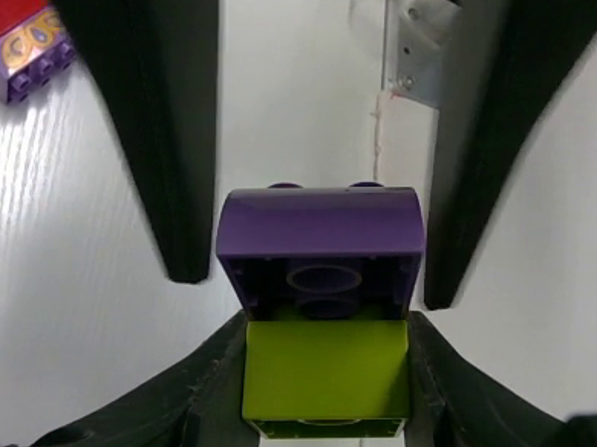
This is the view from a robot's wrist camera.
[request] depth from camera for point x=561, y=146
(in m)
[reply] about 0.548 m
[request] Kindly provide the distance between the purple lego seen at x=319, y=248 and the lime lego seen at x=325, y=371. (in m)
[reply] about 0.033 m
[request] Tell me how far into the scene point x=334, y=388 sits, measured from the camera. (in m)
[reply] about 0.114 m
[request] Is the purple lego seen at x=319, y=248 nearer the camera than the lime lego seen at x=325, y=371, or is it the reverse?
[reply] the purple lego
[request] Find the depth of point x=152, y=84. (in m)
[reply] about 0.082 m
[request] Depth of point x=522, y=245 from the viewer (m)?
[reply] about 0.493 m
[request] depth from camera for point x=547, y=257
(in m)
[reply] about 0.502 m
